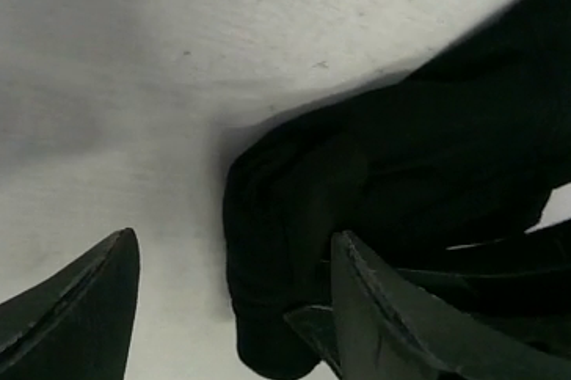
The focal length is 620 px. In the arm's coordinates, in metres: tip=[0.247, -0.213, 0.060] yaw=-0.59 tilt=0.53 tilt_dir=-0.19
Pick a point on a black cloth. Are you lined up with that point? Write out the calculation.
Black cloth: pixel (450, 156)
Spot straight below the gripper: (167, 139)
Error right in the picture ≈ 0.104 m
Error up in the picture ≈ -0.034 m
Picture right, in the arm's axes = (cos(yaw), sin(yaw)) = (cos(-0.59), sin(-0.59)) = (0.831, -0.556)
Picture up, in the arm's axes = (-sin(yaw), cos(yaw)) = (0.556, 0.831)
Move = error right × picture right + error up × picture up = 0.104 × (0.831, -0.556) + (-0.034) × (0.556, 0.831) = (0.068, -0.086) m
Goal = tip + move = (0.247, -0.213) + (0.068, -0.086) = (0.315, -0.299) m
Distance to move = √(0.068² + (-0.086)²) = 0.110 m
Lined up (within 0.02 m)? 0.110 ≥ 0.02, so no
